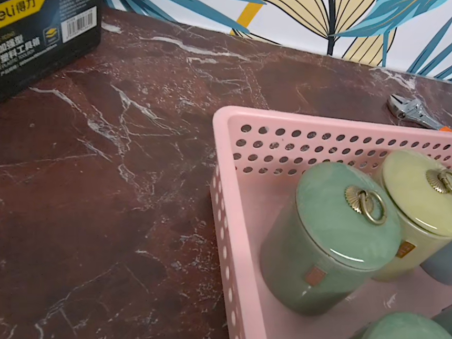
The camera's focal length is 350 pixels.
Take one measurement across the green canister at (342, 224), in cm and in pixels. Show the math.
Physical size ≈ 10.9 cm
Endpoints: (293, 310), (370, 178)
Apparent size = √((370 − 293)² + (310 − 178)²) = 153 px
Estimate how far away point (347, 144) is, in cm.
32.5
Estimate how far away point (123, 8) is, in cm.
44.7
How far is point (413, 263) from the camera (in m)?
0.297
